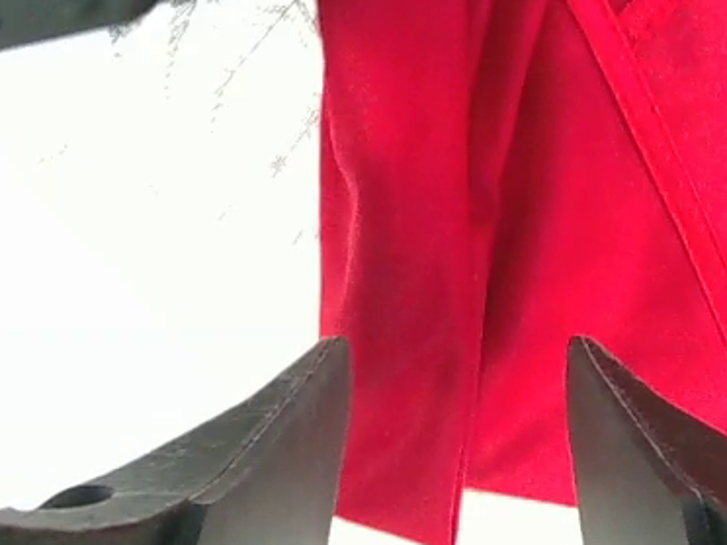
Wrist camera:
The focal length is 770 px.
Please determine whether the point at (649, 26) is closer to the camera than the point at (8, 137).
Yep

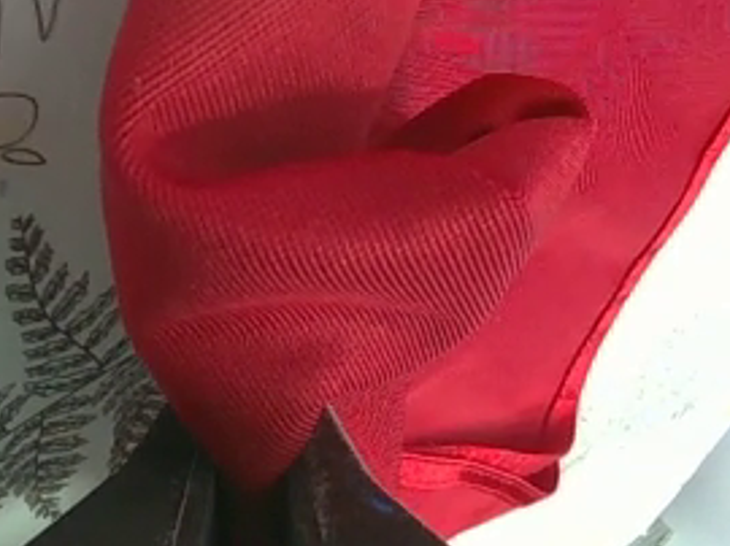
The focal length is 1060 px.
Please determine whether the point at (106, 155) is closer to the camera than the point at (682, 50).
Yep

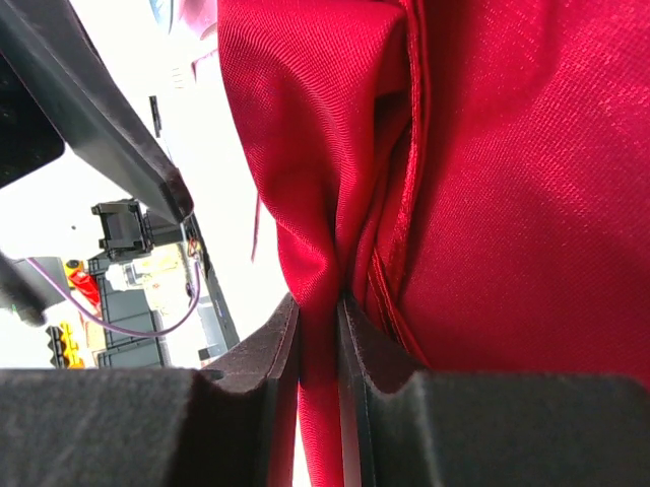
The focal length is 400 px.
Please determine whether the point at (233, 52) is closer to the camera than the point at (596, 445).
Nope

